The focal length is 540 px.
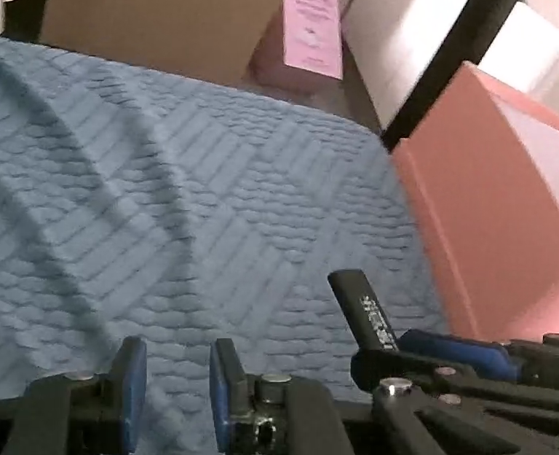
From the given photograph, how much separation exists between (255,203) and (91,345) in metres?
0.15

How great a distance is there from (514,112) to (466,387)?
34.1cm

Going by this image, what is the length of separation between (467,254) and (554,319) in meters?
0.09

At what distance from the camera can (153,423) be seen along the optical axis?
0.23 m

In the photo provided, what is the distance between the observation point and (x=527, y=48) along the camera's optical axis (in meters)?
0.83

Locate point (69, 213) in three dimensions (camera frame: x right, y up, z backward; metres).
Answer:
(-0.115, 0.008, -0.284)

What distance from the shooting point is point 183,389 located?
0.820 feet

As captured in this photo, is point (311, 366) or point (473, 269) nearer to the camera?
point (311, 366)

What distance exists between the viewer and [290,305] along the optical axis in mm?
315

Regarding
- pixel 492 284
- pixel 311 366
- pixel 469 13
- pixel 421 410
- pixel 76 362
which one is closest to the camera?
pixel 421 410

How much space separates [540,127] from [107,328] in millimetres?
411

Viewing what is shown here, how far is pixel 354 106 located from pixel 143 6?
582 mm

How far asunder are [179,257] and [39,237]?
7.8cm

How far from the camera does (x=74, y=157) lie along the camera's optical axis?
0.31m

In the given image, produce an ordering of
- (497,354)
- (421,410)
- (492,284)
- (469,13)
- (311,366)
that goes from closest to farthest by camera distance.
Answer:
(421,410)
(497,354)
(311,366)
(492,284)
(469,13)

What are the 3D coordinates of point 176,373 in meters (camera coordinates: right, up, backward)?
(-0.048, -0.071, -0.254)

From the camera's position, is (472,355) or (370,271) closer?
(472,355)

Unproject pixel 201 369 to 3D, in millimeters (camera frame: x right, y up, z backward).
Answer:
(-37, -70, -261)

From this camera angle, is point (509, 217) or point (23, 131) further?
point (509, 217)

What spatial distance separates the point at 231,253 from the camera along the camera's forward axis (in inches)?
12.59

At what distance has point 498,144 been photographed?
357 mm

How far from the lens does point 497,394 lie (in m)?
0.16

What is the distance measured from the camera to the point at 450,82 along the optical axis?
435mm
